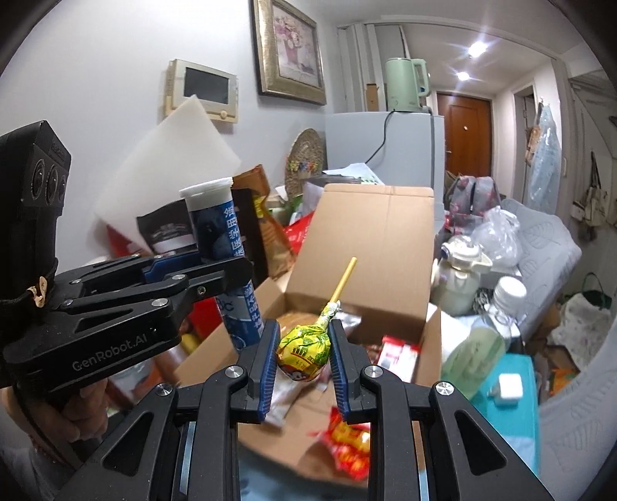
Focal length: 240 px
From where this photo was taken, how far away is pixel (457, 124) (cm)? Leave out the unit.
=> 255.4
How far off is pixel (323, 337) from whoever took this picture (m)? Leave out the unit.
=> 0.105
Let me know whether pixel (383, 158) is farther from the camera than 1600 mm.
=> No.
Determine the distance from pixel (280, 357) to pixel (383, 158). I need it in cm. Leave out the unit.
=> 95.1
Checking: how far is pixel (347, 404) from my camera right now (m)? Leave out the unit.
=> 0.067
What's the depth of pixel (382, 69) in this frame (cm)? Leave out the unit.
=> 107.0
